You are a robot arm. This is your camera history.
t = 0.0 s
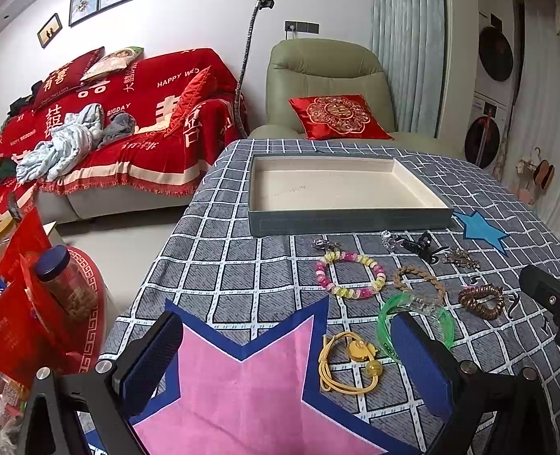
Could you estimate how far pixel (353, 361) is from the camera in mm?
The camera is 168 mm from pixel (353, 361).
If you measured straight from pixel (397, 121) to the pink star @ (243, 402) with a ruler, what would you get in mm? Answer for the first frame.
It's about 1684 mm.
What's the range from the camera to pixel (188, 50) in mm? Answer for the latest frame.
Maybe 1314 mm.
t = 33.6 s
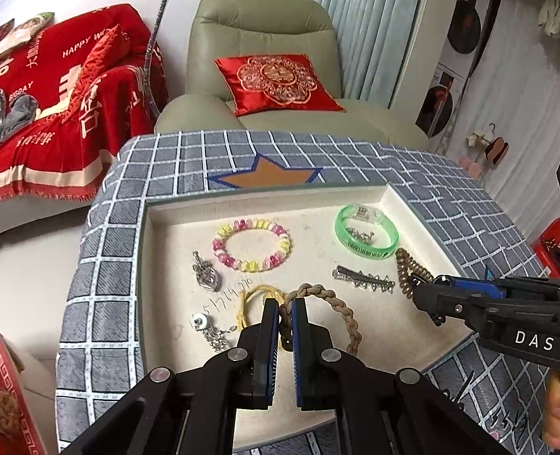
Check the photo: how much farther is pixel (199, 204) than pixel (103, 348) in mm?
Pixel (199, 204) is farther by 93 mm.
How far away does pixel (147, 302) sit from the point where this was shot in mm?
159 mm, roughly.
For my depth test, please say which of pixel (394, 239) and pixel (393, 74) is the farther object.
Pixel (393, 74) is the more distant one.
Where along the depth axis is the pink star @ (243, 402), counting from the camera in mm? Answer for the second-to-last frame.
Estimated at 144 mm.
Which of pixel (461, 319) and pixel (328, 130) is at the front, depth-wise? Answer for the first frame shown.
The closer one is pixel (461, 319).
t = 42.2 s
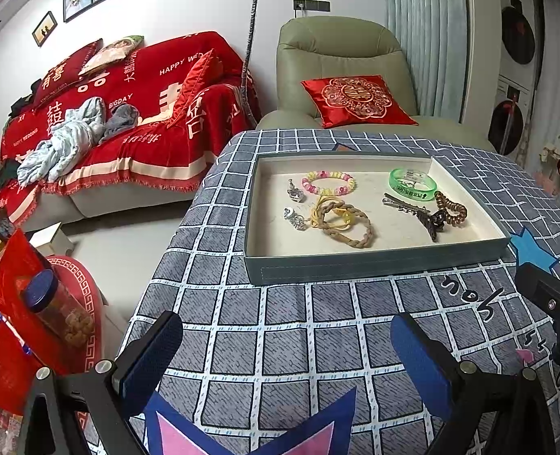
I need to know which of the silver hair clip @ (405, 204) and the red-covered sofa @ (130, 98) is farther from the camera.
The red-covered sofa is further away.
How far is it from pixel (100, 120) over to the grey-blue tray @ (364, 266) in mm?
Close to 1590 mm.
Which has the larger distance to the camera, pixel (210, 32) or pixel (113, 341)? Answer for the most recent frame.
My answer is pixel (210, 32).
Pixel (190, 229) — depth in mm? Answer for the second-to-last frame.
I'd estimate 239 mm.
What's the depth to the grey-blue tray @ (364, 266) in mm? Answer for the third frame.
Maybe 203 mm.
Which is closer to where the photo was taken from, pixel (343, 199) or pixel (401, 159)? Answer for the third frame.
The closer one is pixel (343, 199).
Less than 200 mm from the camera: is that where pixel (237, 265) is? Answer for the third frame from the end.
Nope
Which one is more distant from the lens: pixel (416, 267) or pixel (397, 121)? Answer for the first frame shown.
Pixel (397, 121) is further.
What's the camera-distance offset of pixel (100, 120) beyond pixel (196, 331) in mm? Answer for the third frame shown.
I'd say 914 mm.
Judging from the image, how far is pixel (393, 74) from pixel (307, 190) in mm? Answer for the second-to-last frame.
Roughly 1163 mm.
